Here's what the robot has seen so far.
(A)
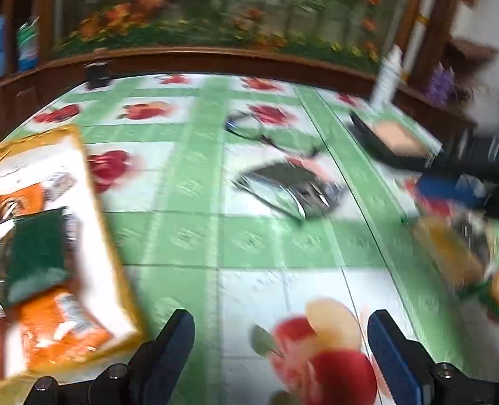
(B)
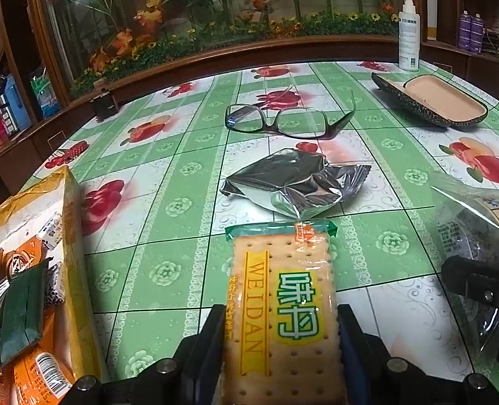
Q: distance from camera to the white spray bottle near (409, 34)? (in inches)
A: 17.2 inches
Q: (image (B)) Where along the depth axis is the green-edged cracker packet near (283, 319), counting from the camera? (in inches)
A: 4.2 inches
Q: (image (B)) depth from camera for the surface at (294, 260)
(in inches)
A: 5.2 inches
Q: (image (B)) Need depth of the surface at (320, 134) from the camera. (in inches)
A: 11.4 inches
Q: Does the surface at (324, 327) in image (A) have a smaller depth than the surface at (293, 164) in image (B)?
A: yes
